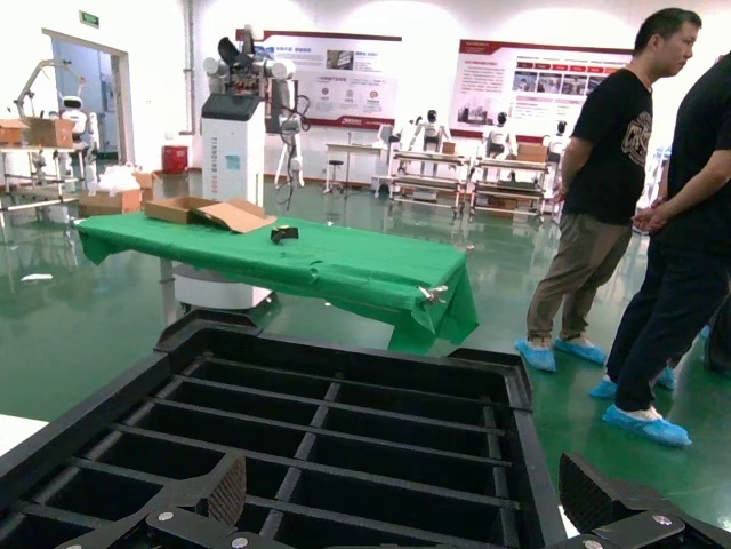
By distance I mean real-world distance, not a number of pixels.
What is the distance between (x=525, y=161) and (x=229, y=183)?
4.757 metres

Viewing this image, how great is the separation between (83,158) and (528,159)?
17.715 feet

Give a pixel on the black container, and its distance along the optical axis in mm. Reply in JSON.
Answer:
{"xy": [344, 435], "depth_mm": 353}

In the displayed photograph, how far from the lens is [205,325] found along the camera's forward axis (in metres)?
0.455

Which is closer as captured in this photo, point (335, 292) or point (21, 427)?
point (21, 427)

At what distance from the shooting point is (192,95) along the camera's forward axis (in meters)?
7.265

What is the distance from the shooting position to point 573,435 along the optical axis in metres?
1.719

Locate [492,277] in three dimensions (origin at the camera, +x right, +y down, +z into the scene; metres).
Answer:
(1.002, 0.001, 3.597)

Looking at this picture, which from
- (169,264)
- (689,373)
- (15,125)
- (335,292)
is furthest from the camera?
(15,125)

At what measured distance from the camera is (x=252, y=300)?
2.379 metres

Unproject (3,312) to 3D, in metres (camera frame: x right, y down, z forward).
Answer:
(-1.935, 0.189, 2.351)

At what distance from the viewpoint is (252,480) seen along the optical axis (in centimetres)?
32.6

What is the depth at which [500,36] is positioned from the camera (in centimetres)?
601.6

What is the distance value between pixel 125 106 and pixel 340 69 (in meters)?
3.097

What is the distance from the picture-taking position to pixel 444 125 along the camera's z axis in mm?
6410

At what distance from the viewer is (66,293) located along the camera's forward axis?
104.59 inches

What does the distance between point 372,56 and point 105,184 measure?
13.252ft

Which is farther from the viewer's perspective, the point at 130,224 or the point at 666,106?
the point at 666,106
